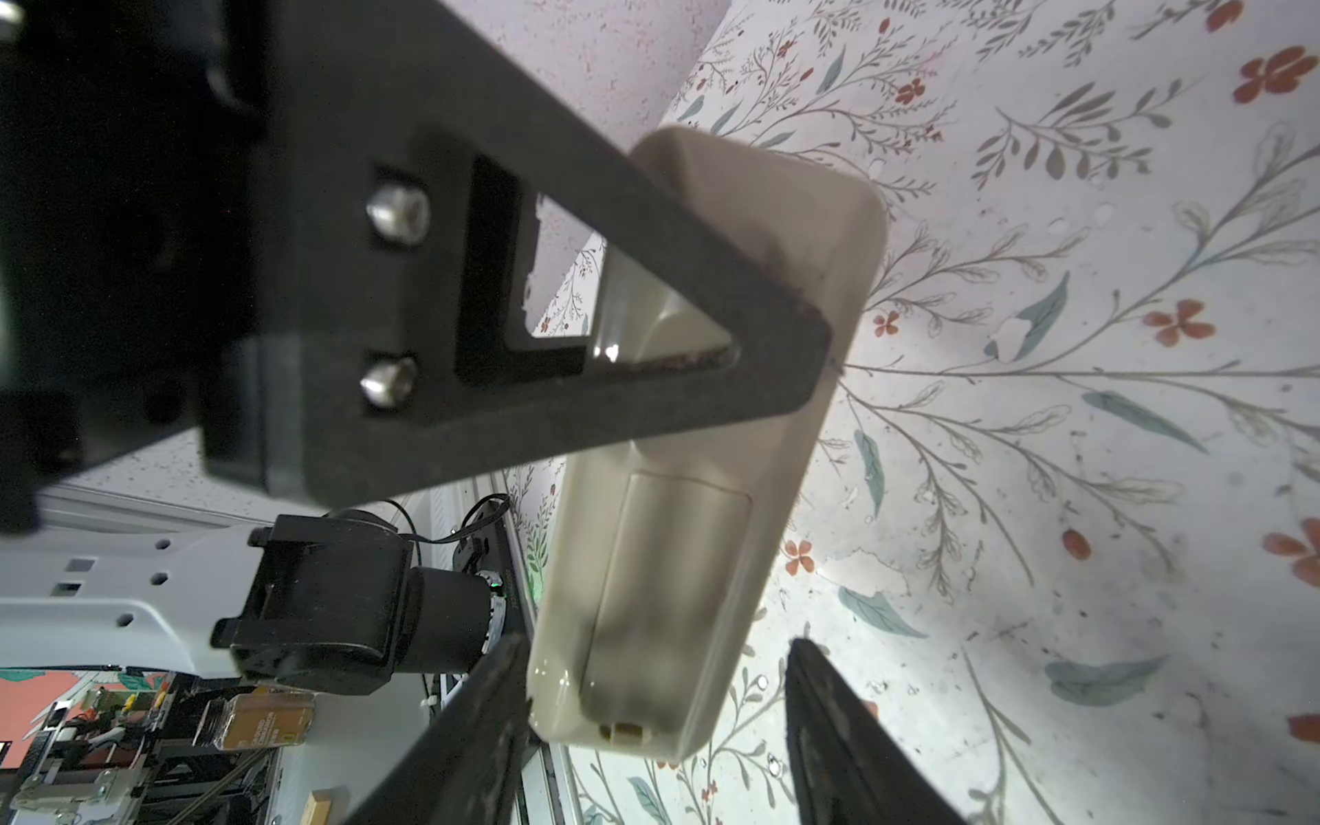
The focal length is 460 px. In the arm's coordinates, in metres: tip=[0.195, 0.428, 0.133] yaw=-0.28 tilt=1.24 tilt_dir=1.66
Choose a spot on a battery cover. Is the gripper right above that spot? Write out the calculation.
Battery cover: pixel (664, 571)
Going straight down, the gripper lands at: (661, 666)
Offset right in the image ≈ 0.012 m
Offset up in the image ≈ 0.014 m
Image right, in the arm's axes = (cos(yaw), sin(yaw)) = (cos(-0.28), sin(-0.28)) = (0.961, -0.276)
Image up, in the arm's axes = (-sin(yaw), cos(yaw)) = (0.276, 0.961)
Move = offset right · image right + offset up · image up = 0.012 · (0.961, -0.276) + 0.014 · (0.276, 0.961) = (0.015, 0.010) m
Target = tip + move = (0.195, 0.428) + (0.015, 0.010) = (0.210, 0.438) m
Distance to move = √(0.015² + 0.010²) = 0.018 m
Lined up (within 0.02 m)? 0.018 < 0.02, so yes
